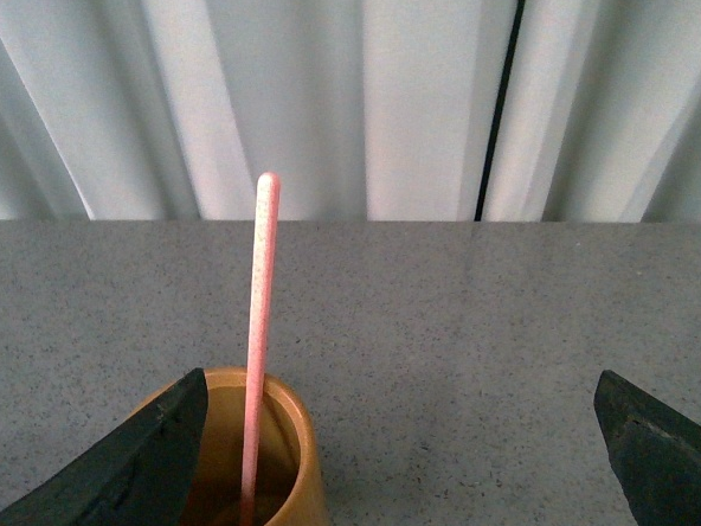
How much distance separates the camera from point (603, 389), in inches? Maybe 3.8 in.
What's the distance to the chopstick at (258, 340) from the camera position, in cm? 19.6 cm from the camera.
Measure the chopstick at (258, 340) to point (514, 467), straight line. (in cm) I get 20.3 cm.
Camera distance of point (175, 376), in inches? It's 14.4 in away.
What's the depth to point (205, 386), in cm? Roughly 10.0 cm.
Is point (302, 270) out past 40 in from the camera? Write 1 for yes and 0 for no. 0
